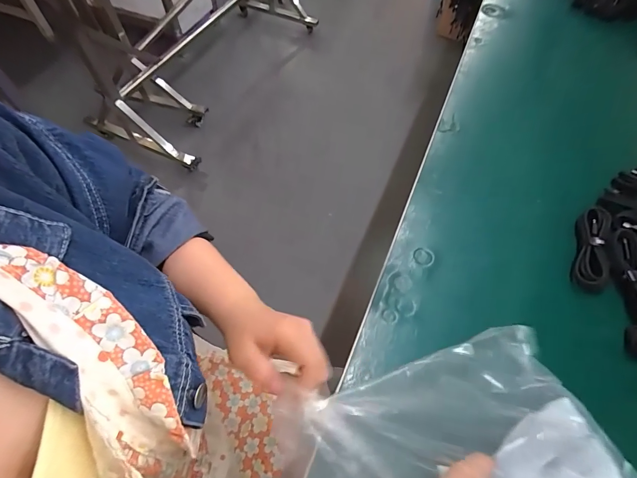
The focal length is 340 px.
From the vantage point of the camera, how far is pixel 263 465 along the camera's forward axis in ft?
1.488

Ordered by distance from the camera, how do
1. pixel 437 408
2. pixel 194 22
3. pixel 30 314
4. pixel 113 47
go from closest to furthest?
pixel 30 314
pixel 437 408
pixel 113 47
pixel 194 22

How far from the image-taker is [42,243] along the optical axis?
0.197m

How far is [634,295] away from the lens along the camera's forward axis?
1.277ft

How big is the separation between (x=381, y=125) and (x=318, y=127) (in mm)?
344

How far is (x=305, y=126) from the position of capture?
5.968 feet

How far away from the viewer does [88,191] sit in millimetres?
270

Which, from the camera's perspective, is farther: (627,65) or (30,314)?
(627,65)

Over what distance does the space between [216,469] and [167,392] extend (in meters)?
0.241

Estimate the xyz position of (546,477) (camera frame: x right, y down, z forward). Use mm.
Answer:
(183, 192, 276)

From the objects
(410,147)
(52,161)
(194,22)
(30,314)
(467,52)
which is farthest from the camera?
(194,22)

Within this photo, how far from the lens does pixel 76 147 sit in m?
0.279

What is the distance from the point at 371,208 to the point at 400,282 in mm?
1512

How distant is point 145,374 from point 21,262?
0.092 metres

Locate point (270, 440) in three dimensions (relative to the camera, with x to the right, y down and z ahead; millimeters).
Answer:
(-65, 273, 465)

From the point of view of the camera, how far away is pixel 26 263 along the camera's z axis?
185 mm

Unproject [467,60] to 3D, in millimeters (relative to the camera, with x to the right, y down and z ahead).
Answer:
(274, -327, 630)

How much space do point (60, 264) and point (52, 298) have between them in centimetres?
1.9

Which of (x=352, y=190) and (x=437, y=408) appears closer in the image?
(x=437, y=408)

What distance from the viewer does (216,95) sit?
1.902 metres

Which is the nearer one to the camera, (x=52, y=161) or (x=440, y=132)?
(x=52, y=161)

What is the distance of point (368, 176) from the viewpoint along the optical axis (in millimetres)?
1813

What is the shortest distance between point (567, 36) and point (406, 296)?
2.412ft
